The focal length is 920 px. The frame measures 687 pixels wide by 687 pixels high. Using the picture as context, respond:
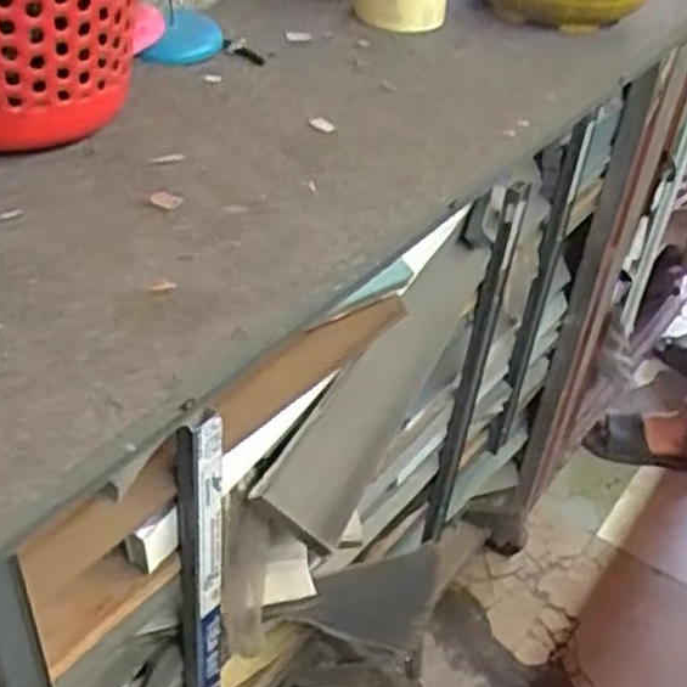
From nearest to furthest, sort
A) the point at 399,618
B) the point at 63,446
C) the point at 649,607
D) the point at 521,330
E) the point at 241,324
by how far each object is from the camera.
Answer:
the point at 63,446 → the point at 241,324 → the point at 399,618 → the point at 521,330 → the point at 649,607

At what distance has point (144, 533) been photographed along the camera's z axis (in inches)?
25.07

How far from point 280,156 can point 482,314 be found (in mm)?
370

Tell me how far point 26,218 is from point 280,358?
206 mm

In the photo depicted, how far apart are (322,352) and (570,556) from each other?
1.092m

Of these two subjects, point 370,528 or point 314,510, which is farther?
point 370,528

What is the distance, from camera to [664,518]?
1719 millimetres

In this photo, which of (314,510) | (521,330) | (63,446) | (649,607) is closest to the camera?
(63,446)

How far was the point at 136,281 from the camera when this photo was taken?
1.797 feet

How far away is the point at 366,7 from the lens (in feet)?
2.857

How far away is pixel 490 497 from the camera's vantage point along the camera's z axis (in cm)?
151.3

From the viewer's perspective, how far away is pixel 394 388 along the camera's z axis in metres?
0.785

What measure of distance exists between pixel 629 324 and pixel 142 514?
1.234 meters

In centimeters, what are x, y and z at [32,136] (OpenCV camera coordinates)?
(-21.4, -14.2, 63.8)

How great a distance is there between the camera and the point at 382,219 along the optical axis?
0.617m

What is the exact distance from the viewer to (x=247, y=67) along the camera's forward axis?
0.795m

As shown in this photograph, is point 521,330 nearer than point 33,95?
No

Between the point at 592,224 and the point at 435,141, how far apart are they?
22.16 inches

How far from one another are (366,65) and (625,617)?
1138 mm

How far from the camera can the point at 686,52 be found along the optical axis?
1.116 m

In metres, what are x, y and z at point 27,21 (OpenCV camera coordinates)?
(-0.188, -0.192, 0.552)

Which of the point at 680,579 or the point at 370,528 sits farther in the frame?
the point at 680,579

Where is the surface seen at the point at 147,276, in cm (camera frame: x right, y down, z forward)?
(-11.7, -4.0, 55.2)
